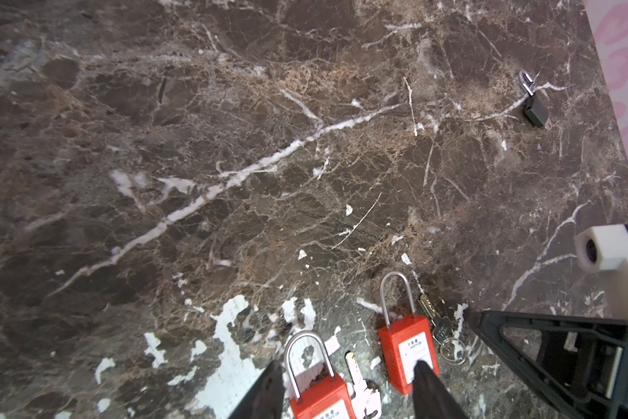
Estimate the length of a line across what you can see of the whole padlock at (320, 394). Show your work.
Real size ≈ 4.0 cm
Edges: (290, 405), (347, 386)
Size in the image = sqrt((347 - 290)^2 + (405 - 386)^2) = 60 px
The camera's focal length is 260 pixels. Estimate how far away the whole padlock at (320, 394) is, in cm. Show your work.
Distance = focal length * real size / size in the image = 260 * 4.0 / 60 = 17.3 cm
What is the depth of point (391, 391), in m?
0.216
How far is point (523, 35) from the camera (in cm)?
33.7
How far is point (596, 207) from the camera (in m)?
0.371
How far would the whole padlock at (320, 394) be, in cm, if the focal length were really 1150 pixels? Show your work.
Distance = focal length * real size / size in the image = 1150 * 4.0 / 60 = 76.7 cm
